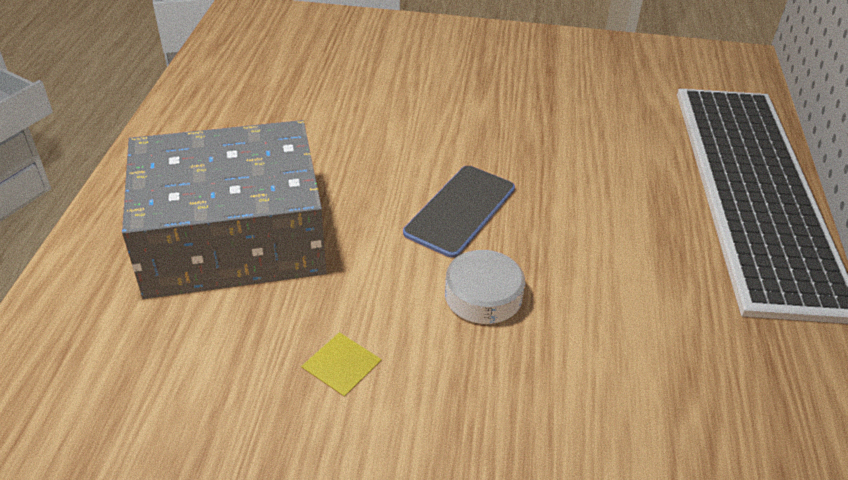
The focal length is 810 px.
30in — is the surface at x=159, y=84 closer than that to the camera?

No.

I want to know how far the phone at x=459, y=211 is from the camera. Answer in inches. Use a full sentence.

From the look of it, the phone at x=459, y=211 is 38.6in from the camera.

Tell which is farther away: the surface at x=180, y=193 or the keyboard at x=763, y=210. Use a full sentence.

Comparing the keyboard at x=763, y=210 and the surface at x=180, y=193, the more distant object is the keyboard at x=763, y=210.

